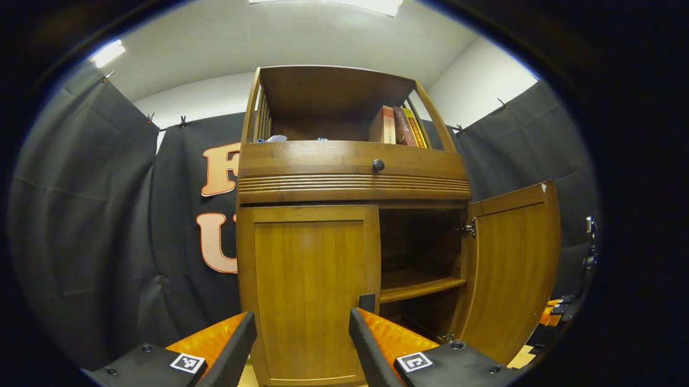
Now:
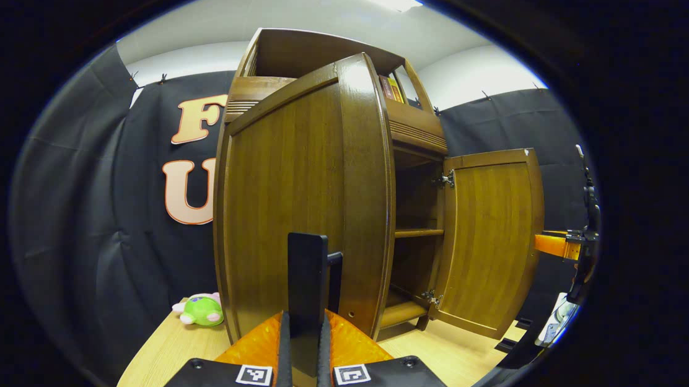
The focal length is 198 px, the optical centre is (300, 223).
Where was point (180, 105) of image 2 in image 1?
[205, 153]
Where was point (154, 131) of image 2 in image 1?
[184, 181]
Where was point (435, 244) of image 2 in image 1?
[457, 294]
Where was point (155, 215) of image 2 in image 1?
[193, 261]
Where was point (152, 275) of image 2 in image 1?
[191, 314]
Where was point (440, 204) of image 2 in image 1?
[463, 253]
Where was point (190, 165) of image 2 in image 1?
[222, 218]
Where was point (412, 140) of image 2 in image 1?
[431, 194]
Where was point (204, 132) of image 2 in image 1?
[231, 184]
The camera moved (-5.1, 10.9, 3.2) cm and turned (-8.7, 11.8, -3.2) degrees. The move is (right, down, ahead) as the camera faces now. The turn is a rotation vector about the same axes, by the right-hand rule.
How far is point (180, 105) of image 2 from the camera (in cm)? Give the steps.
In image 1: (205, 153)
Lens distortion: too large to triangulate
Depth by eye ≈ 75.6 cm
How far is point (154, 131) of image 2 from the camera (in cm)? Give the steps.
In image 1: (184, 181)
Lens distortion: too large to triangulate
Depth by eye ≈ 73.4 cm
